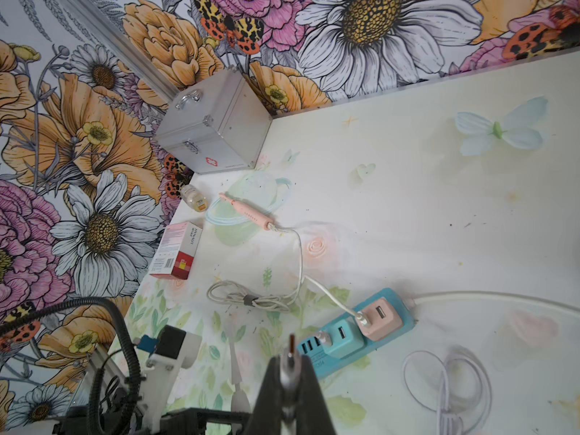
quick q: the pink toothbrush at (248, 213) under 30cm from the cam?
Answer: No
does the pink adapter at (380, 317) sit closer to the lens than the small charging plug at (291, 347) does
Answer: No
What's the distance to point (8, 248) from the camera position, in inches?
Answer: Roughly 21.2in
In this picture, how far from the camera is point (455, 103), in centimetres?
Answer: Roughly 41.4cm
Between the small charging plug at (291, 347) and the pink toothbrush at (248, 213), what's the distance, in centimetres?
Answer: Roughly 46.6cm
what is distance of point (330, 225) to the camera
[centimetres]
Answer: Roughly 44.1cm
